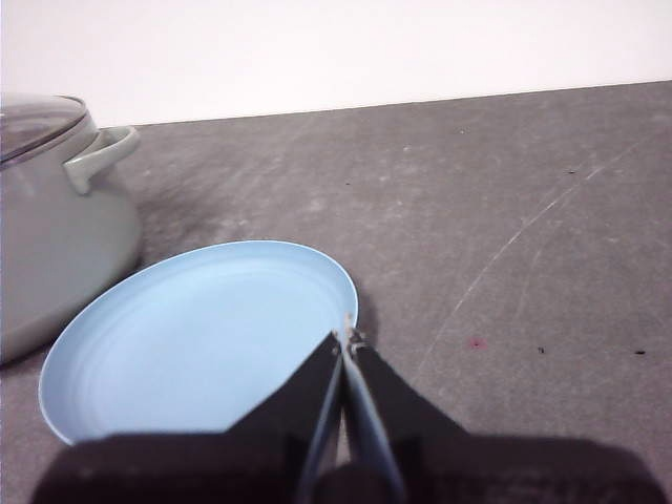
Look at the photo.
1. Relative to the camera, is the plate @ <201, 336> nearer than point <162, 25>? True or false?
True
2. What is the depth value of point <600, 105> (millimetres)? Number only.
599
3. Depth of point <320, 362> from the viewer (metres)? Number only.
0.106
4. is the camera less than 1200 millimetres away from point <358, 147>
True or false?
True
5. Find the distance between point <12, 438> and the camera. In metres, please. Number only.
0.278
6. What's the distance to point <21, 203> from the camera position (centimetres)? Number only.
29.7
